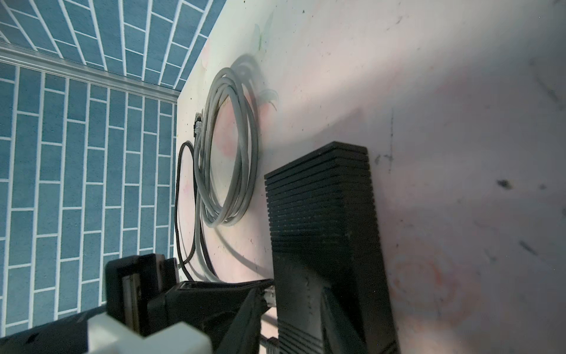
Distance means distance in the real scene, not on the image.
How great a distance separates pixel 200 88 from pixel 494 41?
0.434 m

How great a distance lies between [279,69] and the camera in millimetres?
181

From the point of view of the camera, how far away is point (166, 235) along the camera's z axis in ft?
2.151

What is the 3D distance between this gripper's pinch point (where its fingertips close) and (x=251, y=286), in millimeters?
47

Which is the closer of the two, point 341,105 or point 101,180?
point 341,105

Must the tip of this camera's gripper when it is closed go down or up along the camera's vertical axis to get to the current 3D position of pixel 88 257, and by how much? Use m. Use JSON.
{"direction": "down", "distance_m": 0.134}

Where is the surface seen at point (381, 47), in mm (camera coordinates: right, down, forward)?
(50, -68, 105)

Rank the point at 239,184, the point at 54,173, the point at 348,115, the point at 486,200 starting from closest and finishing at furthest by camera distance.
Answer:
the point at 486,200 < the point at 348,115 < the point at 239,184 < the point at 54,173

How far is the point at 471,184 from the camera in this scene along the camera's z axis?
2.98 inches

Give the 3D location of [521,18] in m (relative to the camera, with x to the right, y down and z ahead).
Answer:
(0.079, -0.053, 0.067)

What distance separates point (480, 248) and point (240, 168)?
0.179 metres

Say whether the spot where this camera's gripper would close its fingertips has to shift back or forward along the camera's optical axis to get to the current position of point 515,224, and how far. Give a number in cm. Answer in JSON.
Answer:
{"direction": "back", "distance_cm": 2.7}

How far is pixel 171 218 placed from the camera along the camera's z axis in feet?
2.180

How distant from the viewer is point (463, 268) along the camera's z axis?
77 mm

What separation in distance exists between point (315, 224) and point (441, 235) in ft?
0.176

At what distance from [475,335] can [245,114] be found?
21.6 centimetres

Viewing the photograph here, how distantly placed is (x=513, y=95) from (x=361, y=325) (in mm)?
98

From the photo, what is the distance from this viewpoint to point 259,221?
0.201 meters

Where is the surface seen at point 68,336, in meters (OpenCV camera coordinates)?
(-0.098, 0.063, 0.088)

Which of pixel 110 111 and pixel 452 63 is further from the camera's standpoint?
pixel 110 111

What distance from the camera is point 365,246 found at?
0.094 meters

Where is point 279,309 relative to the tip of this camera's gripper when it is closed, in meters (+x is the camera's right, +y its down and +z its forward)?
(-0.004, 0.022, 0.030)

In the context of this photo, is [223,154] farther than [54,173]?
No

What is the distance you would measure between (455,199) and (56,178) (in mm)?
786

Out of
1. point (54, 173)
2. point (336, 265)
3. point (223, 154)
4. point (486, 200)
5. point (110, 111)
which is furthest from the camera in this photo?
point (110, 111)

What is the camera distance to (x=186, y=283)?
0.427 ft

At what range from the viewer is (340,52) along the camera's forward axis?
0.127 m
